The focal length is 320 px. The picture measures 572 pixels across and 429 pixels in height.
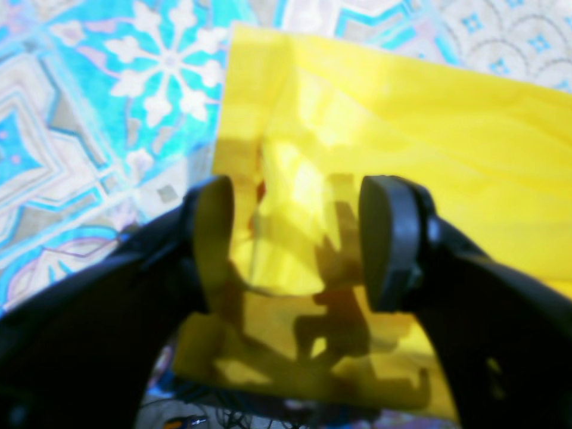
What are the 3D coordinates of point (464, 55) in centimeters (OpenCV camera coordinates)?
(9.7, -8.6, 16.9)

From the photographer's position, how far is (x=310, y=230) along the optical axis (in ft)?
0.47

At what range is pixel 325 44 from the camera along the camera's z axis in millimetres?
167

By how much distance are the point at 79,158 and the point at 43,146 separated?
1.8cm

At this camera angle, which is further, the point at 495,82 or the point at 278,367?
the point at 495,82

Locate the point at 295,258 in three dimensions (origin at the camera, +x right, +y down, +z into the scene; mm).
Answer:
(4, 20, 142)

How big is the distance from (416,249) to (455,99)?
127 millimetres

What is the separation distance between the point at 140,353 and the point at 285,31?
0.16 m

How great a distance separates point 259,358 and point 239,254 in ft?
0.15

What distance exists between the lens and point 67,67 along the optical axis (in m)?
0.17

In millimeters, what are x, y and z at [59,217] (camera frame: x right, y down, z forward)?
(-108, 2, 162)

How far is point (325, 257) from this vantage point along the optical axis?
0.466 feet

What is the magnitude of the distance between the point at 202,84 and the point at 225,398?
147 millimetres

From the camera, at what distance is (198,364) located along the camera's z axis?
13.8 centimetres

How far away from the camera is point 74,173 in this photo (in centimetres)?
16.3

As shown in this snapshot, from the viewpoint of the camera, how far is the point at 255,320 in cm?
14.1

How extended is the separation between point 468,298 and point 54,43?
0.685 ft

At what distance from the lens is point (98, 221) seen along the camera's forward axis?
6.36 inches

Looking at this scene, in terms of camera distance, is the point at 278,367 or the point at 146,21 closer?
the point at 278,367

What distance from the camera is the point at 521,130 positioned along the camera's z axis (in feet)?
0.54
